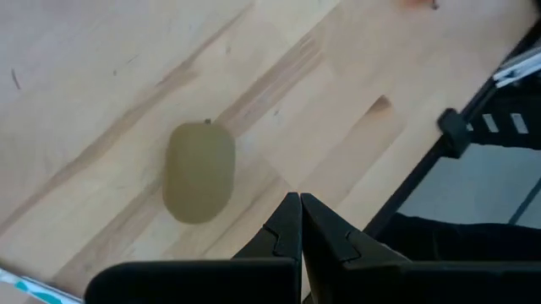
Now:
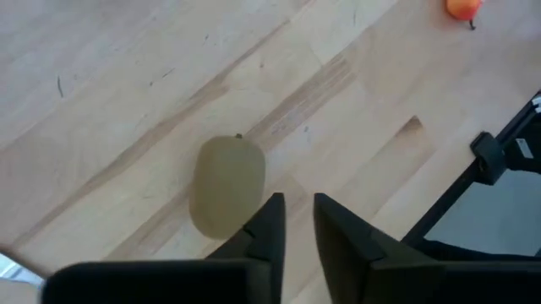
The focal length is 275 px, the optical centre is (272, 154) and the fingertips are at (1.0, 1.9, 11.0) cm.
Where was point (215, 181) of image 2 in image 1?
[185, 166]
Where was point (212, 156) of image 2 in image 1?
[183, 144]
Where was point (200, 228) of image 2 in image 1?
[175, 215]
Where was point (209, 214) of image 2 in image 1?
[183, 201]
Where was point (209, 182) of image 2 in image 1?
[179, 168]
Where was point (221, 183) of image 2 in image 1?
[191, 169]
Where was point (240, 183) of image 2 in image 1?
[210, 168]
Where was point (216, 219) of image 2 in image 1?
[191, 206]
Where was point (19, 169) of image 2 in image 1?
out of view
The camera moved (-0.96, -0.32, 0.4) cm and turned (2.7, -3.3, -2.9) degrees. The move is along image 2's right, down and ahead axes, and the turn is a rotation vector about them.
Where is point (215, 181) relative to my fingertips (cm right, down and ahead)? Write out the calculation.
Same point in image 1: (185, 166)
Lens distortion: small
With the camera's turn undone = (185, 166) rotated by (-2.7, 3.3, 2.9) degrees = (201, 175)
Shift in x = 201 − 215 = -14 px
Pixels from centre = 201 − 272 = -71 px
Depth = (focal length × move right − pixels from centre × move ahead) / shift = (275 × (-0.96) − (-71) × 0.4) / (-14) = (-264 − (-28.4)) / (-14) = -235.6 / (-14) = 16.8 cm
Right of the camera = (x − centre x) × depth / focal length = (215 − 272) × 16.8 / 275 = -3.5 cm
Down from the camera = (y − centre y) × depth / focal length = (181 − 154) × 16.8 / 275 = 1.6 cm
From the fingertips = (right, down, depth) − fingertips = (-3.5, 1.6, 16.8) − (1.0, 1.9, 11.0) = (-4.5, -0.3, 5.8) cm
Between the fingers? no
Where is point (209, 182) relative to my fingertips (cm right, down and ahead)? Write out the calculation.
Same point in image 1: (179, 168)
Lens distortion: small
With the camera's turn undone = (179, 168) rotated by (-2.7, 3.3, 2.9) degrees = (195, 176)
Shift in x = 195 − 209 = -14 px
Pixels from centre = 195 − 272 = -77 px
Depth = (focal length × move right − pixels from centre × move ahead) / shift = (275 × (-0.96) − (-77) × 0.4) / (-14) = (-264 − (-30.8)) / (-14) = -233.2 / (-14) = 16.7 cm
Right of the camera = (x − centre x) × depth / focal length = (209 − 272) × 16.7 / 275 = -3.8 cm
Down from the camera = (y − centre y) × depth / focal length = (182 − 154) × 16.7 / 275 = 1.7 cm
From the fingertips = (right, down, depth) − fingertips = (-3.8, 1.7, 16.7) − (1.0, 1.9, 11.0) = (-4.8, -0.2, 5.7) cm
Between the fingers? no
